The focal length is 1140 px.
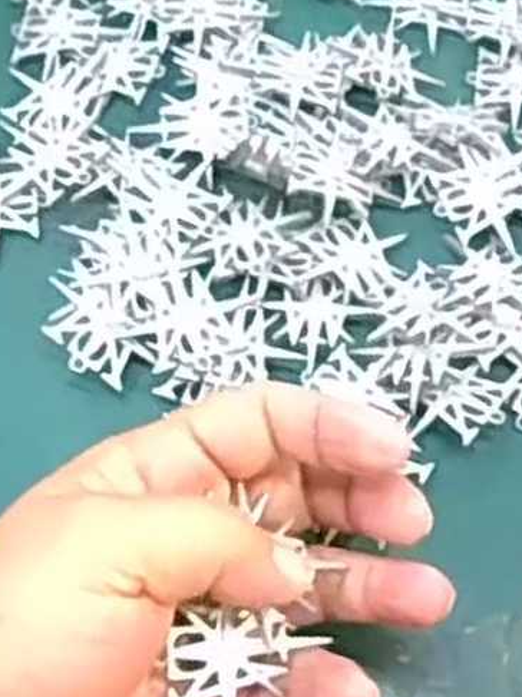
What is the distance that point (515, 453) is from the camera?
0.335m

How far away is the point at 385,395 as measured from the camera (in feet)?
1.076

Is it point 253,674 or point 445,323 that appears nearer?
point 253,674

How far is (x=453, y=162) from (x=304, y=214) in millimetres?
52

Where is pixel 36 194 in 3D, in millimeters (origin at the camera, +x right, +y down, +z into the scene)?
(-72, -50, 369)

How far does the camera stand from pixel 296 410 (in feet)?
0.906

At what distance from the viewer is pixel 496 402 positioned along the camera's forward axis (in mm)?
335

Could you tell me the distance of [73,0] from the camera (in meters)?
0.400

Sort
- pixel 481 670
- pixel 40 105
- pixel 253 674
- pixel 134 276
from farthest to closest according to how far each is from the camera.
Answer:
1. pixel 40 105
2. pixel 134 276
3. pixel 481 670
4. pixel 253 674

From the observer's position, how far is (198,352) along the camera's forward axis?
0.336m

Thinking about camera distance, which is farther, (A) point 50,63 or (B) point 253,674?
(A) point 50,63

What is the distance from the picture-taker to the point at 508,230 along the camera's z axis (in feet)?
1.177

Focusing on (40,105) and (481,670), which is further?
(40,105)

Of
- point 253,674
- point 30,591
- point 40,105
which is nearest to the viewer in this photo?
point 30,591

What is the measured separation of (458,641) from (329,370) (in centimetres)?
8.3

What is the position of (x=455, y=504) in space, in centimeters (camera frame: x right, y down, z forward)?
(5.6, 4.4, 32.8)

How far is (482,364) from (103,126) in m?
0.149

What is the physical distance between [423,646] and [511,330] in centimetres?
9.6

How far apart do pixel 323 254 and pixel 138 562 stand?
0.146 metres

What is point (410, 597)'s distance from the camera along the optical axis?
0.272 metres

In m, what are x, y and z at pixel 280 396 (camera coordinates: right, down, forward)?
(0.005, 0.011, 0.277)

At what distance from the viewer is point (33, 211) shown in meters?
0.367

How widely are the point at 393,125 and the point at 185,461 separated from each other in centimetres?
15.5
